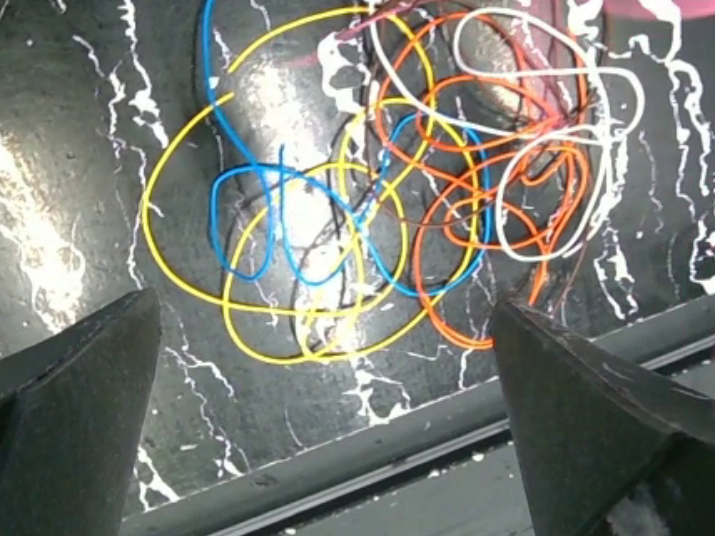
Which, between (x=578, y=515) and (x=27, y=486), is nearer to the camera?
(x=27, y=486)

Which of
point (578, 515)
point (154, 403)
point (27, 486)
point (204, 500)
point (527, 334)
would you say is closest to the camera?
point (27, 486)

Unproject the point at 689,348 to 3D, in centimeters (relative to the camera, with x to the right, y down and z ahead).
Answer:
(20.5, 4.9, 41.1)

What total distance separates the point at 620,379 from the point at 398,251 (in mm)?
237

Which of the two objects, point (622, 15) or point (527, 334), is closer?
point (527, 334)

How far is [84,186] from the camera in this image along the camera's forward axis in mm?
282

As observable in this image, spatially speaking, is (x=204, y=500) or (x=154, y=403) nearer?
(x=154, y=403)

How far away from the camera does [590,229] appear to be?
360 millimetres

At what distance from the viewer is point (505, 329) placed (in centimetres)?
14.3

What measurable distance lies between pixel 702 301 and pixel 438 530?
0.687 ft

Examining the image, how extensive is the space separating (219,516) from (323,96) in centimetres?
22.9

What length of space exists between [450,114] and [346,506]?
220mm

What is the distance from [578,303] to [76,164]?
0.896 ft

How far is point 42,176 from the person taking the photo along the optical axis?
27.7 centimetres

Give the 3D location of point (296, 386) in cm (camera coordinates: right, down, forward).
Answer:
(-3.2, 6.1, 33.9)

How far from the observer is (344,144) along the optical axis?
30.6 cm

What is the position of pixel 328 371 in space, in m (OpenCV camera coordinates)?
(-0.015, 0.053, 0.341)

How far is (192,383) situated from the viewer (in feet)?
1.06

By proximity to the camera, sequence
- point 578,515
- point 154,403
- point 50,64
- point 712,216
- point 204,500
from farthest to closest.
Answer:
point 712,216
point 204,500
point 154,403
point 50,64
point 578,515

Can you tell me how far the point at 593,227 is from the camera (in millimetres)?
361

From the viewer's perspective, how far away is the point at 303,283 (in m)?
0.32

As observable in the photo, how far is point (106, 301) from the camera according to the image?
11.80 inches

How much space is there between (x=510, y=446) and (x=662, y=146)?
0.19 metres
